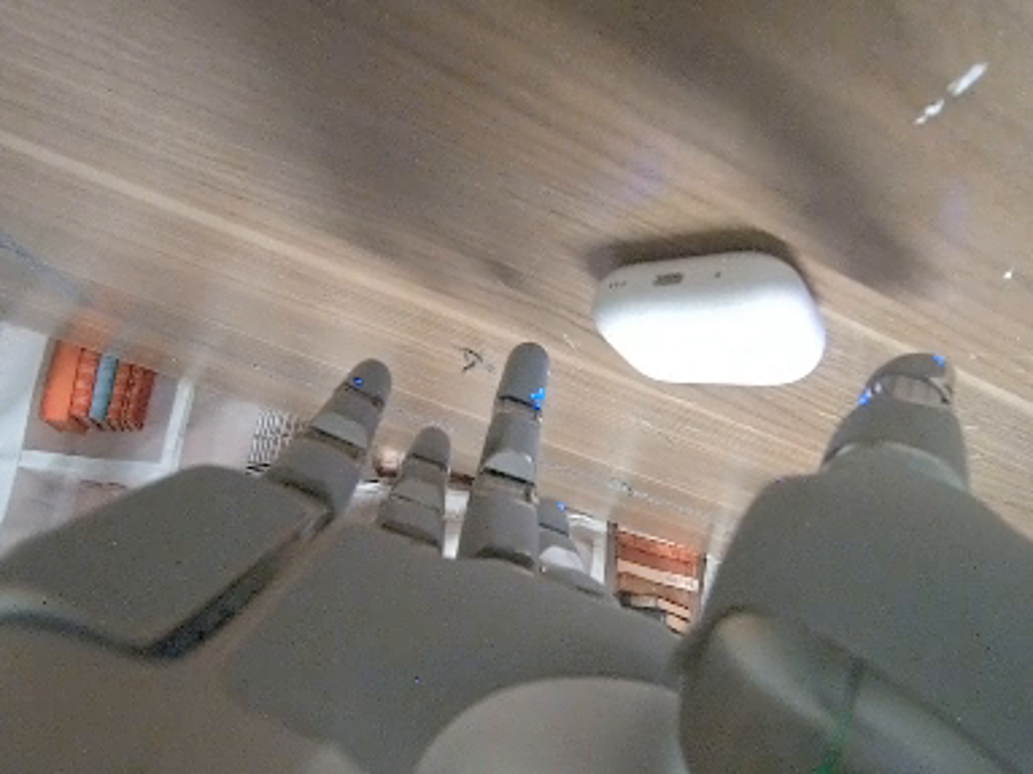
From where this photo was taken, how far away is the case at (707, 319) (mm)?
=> 151 millimeters
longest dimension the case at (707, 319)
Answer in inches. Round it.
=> 2 inches
